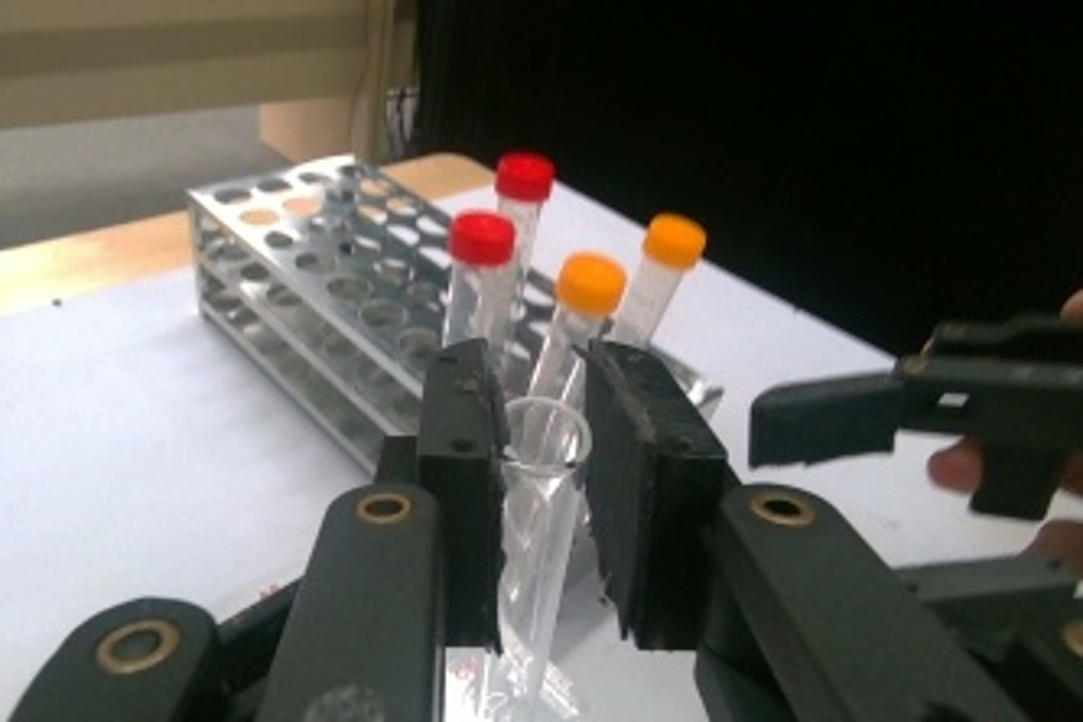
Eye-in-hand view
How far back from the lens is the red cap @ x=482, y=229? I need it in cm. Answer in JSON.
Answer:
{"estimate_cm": 22.0}
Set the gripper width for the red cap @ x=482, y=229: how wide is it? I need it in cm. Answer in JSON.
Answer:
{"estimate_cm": 1.9}
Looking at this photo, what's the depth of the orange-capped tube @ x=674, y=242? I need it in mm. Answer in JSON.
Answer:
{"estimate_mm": 250}
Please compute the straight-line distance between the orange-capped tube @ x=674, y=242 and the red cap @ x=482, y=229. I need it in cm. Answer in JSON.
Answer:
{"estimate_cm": 7.5}
